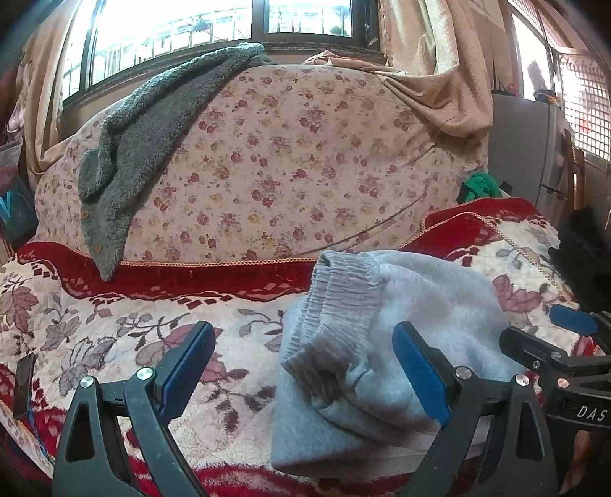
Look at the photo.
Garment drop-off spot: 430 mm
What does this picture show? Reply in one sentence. Black gripper jaws with blue pads are in front of a sofa with floral covers, with clothing lying on it and a window behind it.
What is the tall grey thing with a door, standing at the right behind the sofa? A refrigerator
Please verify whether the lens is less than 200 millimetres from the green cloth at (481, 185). No.
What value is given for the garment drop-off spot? 430 mm
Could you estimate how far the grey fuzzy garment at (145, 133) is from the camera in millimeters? 433 millimetres.
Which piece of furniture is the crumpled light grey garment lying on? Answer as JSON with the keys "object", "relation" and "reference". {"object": "light grey garment", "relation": "on", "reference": "sofa"}
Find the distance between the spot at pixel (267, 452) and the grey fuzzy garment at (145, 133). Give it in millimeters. 677 millimetres.
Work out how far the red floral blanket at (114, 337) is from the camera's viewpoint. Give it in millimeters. 283 millimetres.
